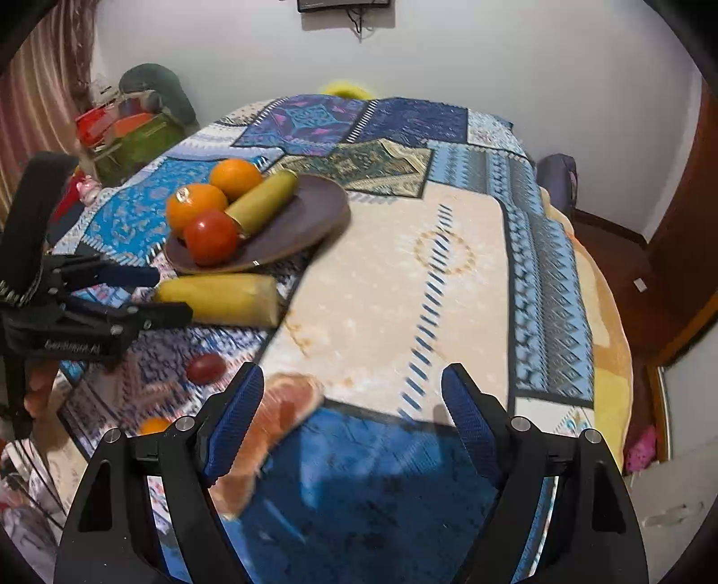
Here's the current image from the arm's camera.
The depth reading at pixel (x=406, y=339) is 18.4 centimeters.
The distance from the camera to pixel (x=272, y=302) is 18.2 centimeters.
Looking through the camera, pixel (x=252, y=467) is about 12.7 centimeters away.
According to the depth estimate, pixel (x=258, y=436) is 13.5 centimeters from the camera.
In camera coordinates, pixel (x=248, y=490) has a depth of 12.1 centimeters.
